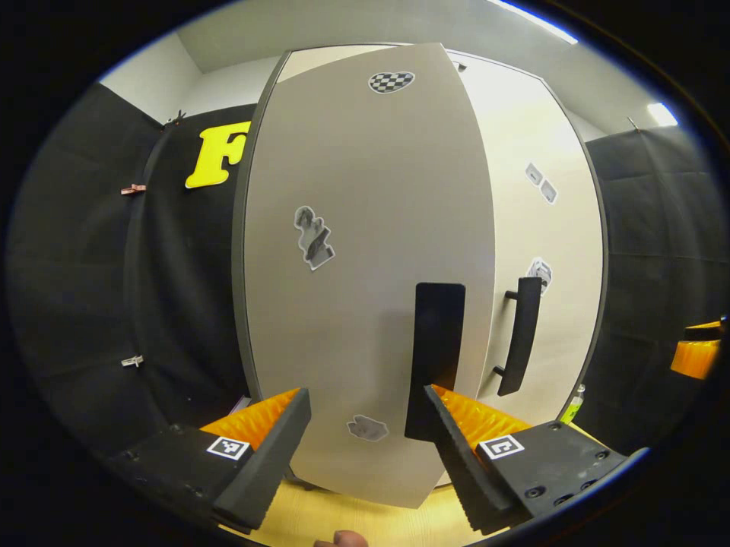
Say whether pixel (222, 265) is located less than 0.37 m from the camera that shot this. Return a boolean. false
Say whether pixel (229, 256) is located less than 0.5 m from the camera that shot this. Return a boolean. false
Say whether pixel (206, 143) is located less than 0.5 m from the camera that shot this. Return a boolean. false
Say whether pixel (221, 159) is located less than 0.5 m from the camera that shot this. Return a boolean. false
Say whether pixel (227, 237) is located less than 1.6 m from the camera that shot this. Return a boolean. true
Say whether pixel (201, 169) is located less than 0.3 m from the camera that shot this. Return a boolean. false
